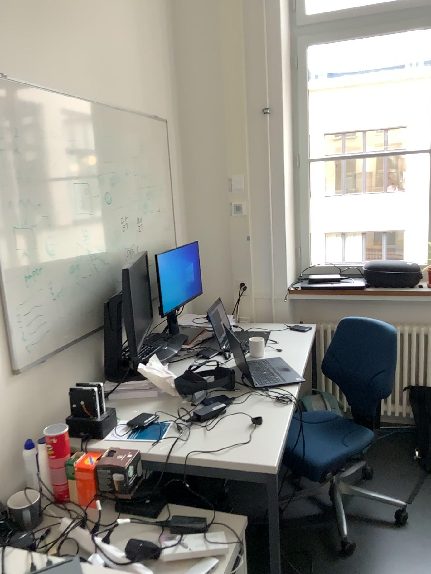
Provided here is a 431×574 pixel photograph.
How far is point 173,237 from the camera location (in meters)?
3.09

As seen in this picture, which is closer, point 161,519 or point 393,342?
point 161,519

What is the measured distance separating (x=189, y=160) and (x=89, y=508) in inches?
88.2

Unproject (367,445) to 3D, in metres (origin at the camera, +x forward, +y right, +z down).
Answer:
(2.33, 0.71, 0.74)

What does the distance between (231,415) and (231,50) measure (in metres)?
2.22

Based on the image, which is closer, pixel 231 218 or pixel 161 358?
pixel 161 358

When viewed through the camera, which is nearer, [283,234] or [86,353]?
[86,353]

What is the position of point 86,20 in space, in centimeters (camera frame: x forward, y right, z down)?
(214, -56, -116)

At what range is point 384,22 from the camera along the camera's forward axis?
2995 mm

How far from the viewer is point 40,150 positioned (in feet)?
6.02

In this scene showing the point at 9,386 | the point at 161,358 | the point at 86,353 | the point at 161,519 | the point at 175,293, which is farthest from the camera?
the point at 175,293

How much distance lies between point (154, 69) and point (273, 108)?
75 centimetres

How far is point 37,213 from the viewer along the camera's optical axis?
71.7 inches

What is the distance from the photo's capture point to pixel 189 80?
3.12 m

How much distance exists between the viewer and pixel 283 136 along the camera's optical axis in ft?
10.2

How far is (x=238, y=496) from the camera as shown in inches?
102

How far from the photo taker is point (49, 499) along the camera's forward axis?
5.46 feet

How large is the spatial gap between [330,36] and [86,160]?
1874mm

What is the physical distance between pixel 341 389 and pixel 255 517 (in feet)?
2.56

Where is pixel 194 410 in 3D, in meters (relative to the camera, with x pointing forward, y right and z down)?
(1.93, -0.08, 0.48)

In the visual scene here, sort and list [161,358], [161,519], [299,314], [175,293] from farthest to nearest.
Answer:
[299,314] > [175,293] > [161,358] > [161,519]

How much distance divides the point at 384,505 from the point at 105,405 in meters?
1.43

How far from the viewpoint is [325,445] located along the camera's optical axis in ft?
7.49
